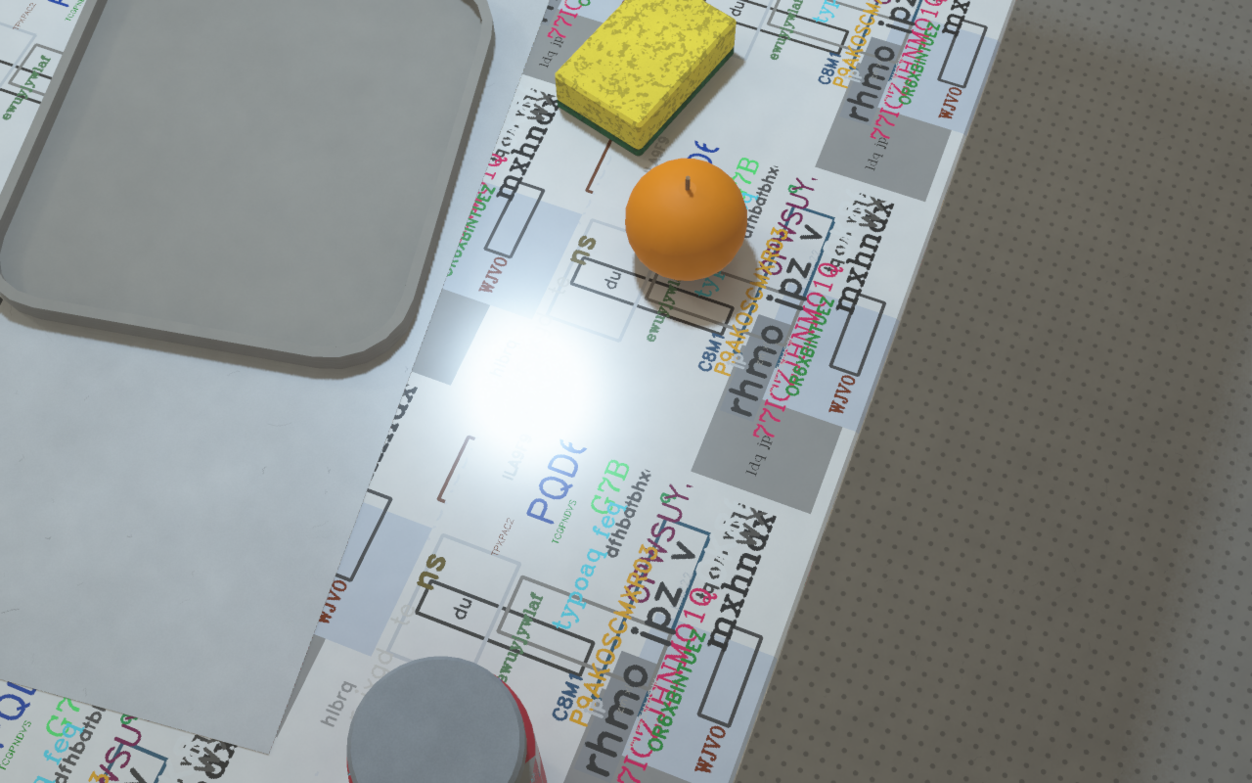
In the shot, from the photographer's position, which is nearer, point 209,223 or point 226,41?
point 209,223

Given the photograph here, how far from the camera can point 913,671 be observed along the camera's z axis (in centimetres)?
153.6

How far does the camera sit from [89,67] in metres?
0.935

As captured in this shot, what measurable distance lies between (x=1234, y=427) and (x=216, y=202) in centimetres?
117.0

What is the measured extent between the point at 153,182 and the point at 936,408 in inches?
38.74

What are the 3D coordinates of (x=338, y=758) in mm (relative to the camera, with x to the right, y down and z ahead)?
(-140, 178, 755)

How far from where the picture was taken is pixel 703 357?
849mm

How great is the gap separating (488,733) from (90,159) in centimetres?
46.9

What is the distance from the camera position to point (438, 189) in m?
0.881

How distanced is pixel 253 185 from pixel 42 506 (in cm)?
21.7

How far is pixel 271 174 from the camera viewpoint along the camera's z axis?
900 mm

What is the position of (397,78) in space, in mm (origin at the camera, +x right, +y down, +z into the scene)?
(-136, -187, 929)

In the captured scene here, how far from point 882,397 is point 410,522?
94.5cm

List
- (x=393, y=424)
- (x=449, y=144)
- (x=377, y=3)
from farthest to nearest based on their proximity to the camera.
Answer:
(x=377, y=3) > (x=449, y=144) > (x=393, y=424)

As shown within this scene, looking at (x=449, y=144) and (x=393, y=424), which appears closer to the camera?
(x=393, y=424)

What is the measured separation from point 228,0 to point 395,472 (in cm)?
33.7

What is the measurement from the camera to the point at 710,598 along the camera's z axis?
0.789 metres

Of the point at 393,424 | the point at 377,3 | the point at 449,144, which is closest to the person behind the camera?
the point at 393,424

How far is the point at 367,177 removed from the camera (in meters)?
0.898

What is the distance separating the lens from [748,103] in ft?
3.026

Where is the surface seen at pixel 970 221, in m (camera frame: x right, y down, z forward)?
(0.391, -0.193, 1.763)

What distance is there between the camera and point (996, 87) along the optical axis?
6.050ft
